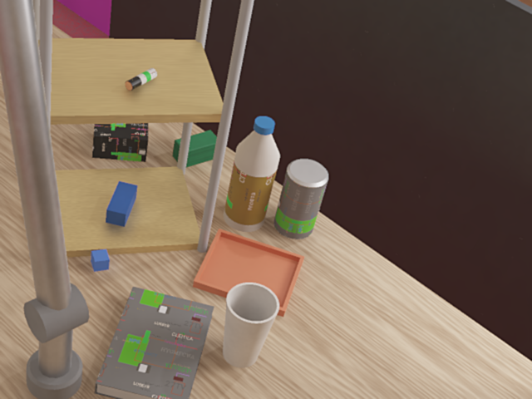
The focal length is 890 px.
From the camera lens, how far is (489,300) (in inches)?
67.41

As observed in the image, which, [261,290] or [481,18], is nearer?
[261,290]

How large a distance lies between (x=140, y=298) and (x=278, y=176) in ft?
2.462

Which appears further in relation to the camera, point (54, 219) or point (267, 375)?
point (267, 375)

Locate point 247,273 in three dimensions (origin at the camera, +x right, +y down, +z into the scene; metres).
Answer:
(-0.029, 0.114, 1.360)

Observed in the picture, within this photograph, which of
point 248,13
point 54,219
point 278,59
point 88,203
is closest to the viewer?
point 54,219

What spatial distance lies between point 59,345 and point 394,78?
0.839 meters

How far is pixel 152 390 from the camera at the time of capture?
3.774 feet

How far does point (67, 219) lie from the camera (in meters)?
1.364

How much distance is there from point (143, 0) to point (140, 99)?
2.846ft

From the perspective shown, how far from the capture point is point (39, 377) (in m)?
1.119

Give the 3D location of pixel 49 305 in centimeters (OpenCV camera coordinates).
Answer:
(-25.3, 12.4, 103.9)

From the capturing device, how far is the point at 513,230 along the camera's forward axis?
160.5cm

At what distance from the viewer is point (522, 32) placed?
142.9 centimetres

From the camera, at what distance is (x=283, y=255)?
4.591 ft

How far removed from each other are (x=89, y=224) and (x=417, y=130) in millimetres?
645

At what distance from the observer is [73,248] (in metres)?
1.321
